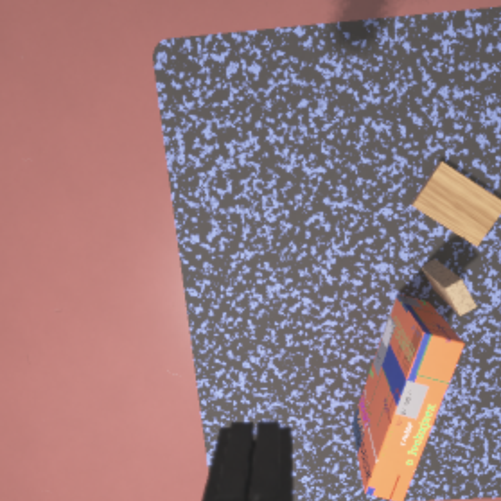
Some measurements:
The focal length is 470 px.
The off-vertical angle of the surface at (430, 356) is 90 deg.
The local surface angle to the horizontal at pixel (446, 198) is 0 deg.
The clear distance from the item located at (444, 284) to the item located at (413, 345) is 0.013 m.
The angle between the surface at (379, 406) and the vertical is 0 deg.
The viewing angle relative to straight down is 13 deg.
